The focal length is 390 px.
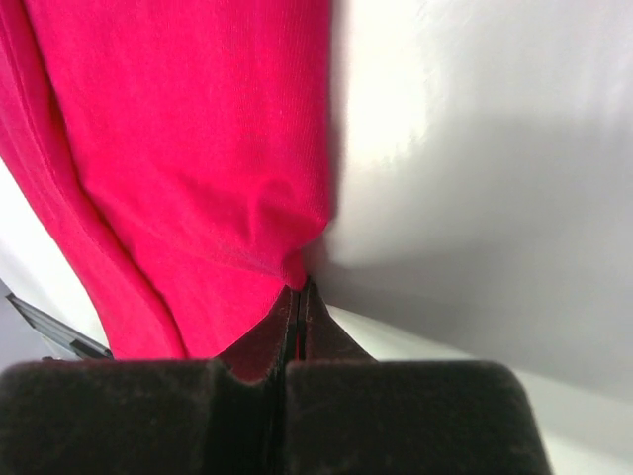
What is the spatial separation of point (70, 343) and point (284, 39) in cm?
57.1

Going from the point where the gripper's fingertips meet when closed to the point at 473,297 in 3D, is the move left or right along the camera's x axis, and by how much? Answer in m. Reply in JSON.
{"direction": "right", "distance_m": 0.050}

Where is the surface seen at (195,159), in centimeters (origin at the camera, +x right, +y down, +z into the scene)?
(-4.5, -2.9, 13.9)

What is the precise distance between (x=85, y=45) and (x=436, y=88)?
0.441 ft

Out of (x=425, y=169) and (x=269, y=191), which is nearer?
(x=425, y=169)

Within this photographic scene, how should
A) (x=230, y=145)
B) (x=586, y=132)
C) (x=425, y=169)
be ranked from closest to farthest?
1. (x=586, y=132)
2. (x=425, y=169)
3. (x=230, y=145)

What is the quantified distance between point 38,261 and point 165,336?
208 millimetres

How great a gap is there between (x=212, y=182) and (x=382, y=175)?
0.221 ft

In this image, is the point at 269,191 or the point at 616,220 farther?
the point at 269,191

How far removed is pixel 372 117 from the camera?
3.71 inches

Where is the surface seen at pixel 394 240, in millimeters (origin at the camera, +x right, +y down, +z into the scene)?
(22, 0, 113)

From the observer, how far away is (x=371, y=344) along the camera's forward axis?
0.150 meters

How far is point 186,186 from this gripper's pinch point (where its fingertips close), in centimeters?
6.1

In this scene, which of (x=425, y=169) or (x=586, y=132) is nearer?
(x=586, y=132)

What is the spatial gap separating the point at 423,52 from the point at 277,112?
0.139 ft

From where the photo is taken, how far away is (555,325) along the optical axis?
0.328ft

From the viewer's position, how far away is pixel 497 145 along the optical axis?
82 millimetres

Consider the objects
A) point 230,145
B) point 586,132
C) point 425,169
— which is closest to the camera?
point 586,132

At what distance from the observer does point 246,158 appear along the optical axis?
0.122 meters

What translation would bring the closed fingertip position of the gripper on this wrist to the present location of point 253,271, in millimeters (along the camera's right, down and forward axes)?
(-21, -7, 10)

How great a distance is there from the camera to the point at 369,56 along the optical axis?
0.086 meters

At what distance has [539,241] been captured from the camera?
8.9cm

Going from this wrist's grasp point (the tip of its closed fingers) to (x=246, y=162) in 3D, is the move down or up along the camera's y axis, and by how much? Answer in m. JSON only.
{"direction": "up", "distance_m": 0.044}

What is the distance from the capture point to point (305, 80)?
96mm

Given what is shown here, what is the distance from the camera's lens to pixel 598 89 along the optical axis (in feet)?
0.221

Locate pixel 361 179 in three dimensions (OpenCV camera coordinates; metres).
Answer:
(0.012, -0.017, 0.107)
